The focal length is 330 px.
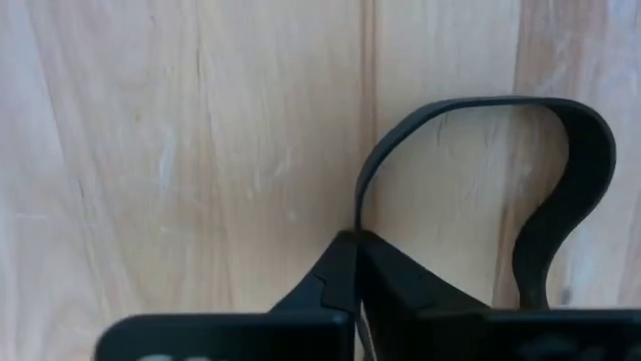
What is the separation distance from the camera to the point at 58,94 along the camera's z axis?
0.093 meters

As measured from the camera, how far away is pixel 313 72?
3.72 inches

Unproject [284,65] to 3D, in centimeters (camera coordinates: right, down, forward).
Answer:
(-1.1, -3.4, 9.4)

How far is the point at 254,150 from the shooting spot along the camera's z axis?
0.324ft

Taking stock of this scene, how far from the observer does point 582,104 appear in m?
0.092

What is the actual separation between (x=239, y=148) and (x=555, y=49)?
0.099 meters

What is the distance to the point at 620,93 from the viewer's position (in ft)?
0.325

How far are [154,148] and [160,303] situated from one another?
0.052 meters

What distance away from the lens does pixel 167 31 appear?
0.091m

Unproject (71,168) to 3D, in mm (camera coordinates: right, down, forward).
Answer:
(-77, -4, 98)

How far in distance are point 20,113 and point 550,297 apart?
18.0cm

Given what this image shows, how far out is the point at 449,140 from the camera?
10.0 cm

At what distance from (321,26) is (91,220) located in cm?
9.2

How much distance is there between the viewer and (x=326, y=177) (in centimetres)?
10.1
